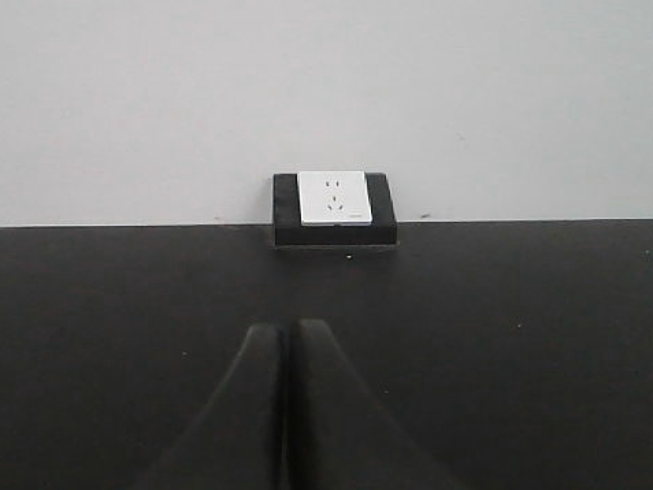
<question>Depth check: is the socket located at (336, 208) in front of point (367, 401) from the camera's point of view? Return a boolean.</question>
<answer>false</answer>
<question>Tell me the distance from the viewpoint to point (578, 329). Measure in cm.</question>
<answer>61.8 cm</answer>
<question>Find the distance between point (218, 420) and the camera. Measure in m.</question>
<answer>0.086 m</answer>
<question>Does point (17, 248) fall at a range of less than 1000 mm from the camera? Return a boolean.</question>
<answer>true</answer>
